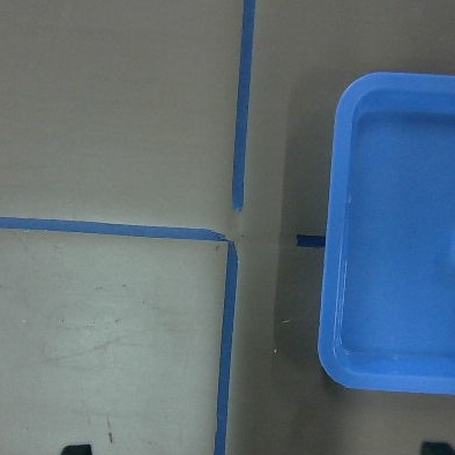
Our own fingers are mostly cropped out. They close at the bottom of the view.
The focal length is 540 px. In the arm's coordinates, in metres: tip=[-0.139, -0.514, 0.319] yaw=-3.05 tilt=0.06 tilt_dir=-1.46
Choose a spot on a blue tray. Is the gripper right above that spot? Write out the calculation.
Blue tray: at (439, 156)
Going straight down, the gripper lands at: (235, 300)
Gap right in the picture ≈ 0.182 m
Gap up in the picture ≈ 0.125 m
Picture right, in the arm's axes = (cos(yaw), sin(yaw)) = (cos(-3.05), sin(-3.05)) = (-0.996, -0.091)
Picture up, in the arm's axes = (-sin(yaw), cos(yaw)) = (0.091, -0.996)
Move = gap right * picture right + gap up * picture up = 0.182 * (-0.996, -0.091) + 0.125 * (0.091, -0.996) = (-0.170, -0.141) m
Goal = tip + move = (-0.139, -0.514) + (-0.170, -0.141) = (-0.309, -0.655) m
Length of the move = sqrt((-0.170)^2 + (-0.141)^2) = 0.221 m
Lined up (within 0.02 m)? 0.221 >= 0.02, so no
